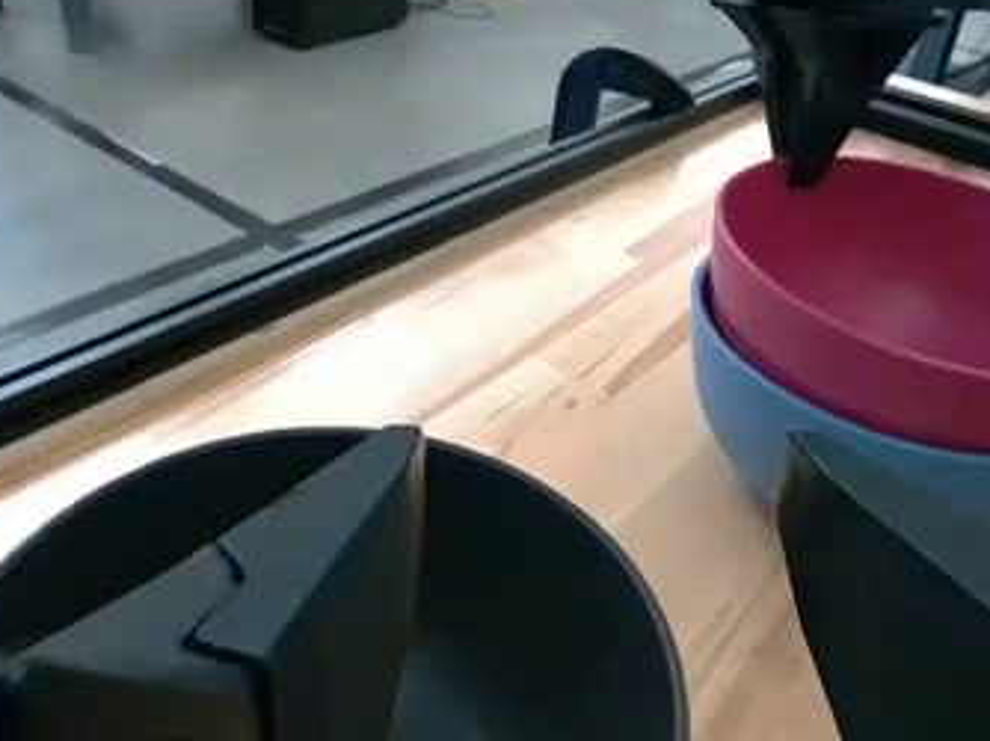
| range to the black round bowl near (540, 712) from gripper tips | 16.3 centimetres |
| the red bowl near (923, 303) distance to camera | 37.0 centimetres |
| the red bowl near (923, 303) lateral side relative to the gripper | right |
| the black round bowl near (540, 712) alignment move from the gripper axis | left: 0.8 centimetres; down: 12.8 centimetres |
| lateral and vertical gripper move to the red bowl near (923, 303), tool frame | right: 14.0 centimetres; down: 6.8 centimetres |
